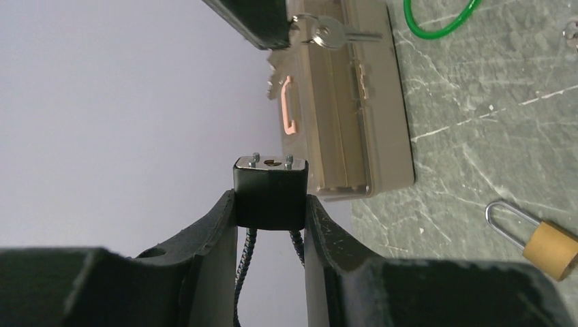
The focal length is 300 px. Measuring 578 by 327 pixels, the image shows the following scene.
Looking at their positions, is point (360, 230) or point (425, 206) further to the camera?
point (360, 230)

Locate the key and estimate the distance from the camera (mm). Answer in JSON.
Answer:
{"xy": [332, 32], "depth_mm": 123}

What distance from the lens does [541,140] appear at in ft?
1.195

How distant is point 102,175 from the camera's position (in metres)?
0.665

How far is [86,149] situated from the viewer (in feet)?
2.171

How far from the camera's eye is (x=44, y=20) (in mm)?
666

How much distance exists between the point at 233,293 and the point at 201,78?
0.724 meters

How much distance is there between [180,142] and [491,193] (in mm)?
645

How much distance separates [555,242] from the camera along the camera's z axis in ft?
1.125

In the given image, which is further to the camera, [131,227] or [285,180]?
[131,227]

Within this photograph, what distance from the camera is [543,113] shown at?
361 mm

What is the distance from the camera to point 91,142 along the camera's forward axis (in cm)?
66.7

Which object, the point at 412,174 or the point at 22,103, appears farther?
the point at 22,103

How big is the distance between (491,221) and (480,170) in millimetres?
76

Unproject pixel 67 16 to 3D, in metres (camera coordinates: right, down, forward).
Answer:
(-0.515, -0.349, 0.680)

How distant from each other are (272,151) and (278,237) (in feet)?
0.743

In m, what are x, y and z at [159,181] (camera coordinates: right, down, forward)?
(-0.306, 0.039, 0.699)

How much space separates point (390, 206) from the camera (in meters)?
0.660

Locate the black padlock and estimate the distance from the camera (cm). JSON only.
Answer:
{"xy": [270, 193], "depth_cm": 13.2}
